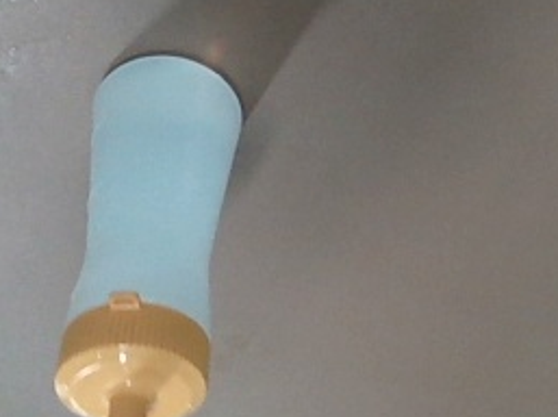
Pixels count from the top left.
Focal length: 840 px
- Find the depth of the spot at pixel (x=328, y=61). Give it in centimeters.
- 39.8 cm.
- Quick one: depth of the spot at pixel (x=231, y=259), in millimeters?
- 498 mm.
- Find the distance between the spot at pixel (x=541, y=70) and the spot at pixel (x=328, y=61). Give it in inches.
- 4.2 in.
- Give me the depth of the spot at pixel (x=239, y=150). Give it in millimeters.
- 439 mm.
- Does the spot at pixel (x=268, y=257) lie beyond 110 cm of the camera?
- No.
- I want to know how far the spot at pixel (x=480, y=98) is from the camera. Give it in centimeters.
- 41.5 cm.
